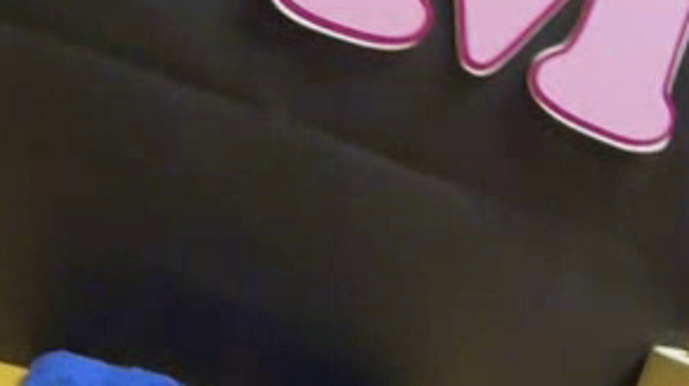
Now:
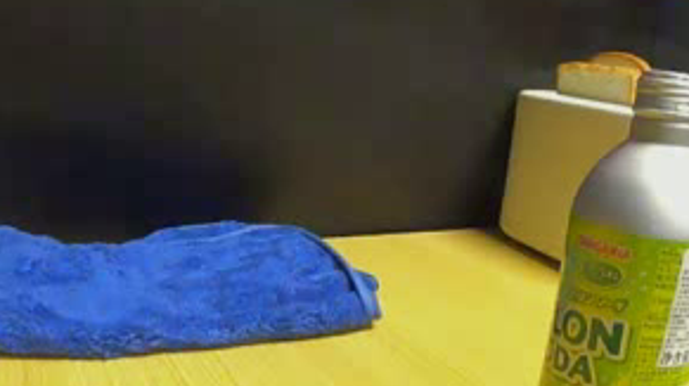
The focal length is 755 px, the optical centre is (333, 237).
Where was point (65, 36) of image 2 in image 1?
[275, 222]
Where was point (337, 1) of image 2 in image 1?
[521, 238]
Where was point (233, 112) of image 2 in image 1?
[402, 320]
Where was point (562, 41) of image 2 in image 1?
out of view
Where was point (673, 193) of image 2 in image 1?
out of view
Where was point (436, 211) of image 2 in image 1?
out of view
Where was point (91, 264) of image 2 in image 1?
out of view
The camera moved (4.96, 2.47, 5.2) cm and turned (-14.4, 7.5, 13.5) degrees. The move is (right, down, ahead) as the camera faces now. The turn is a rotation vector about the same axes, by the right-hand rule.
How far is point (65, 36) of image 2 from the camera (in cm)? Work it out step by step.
In image 1: (275, 222)
Lens distortion: too large to triangulate
Depth ~ 46.5 cm
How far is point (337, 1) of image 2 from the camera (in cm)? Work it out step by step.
In image 1: (521, 238)
Lens distortion: too large to triangulate
Depth ~ 53.3 cm
